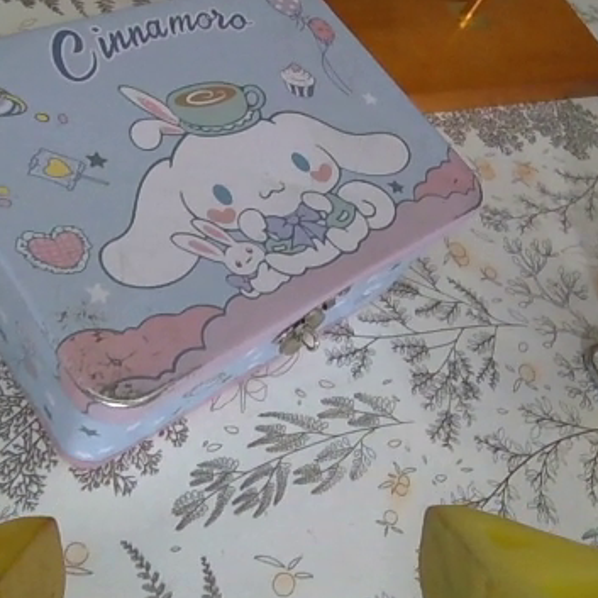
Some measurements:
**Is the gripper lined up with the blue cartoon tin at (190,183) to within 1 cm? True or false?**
false

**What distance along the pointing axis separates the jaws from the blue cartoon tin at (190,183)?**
13.4 cm

